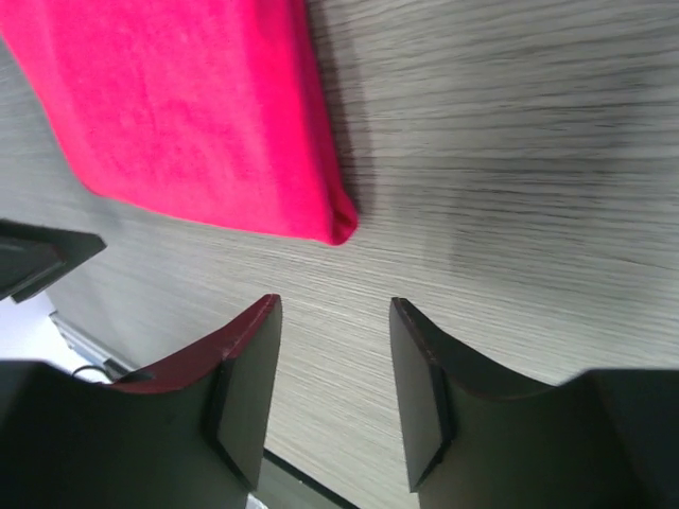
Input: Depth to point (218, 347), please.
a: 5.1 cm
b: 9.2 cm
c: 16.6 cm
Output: b
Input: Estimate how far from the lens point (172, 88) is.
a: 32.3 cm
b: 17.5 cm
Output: b
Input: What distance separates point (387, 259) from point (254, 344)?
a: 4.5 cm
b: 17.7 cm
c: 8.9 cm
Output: c
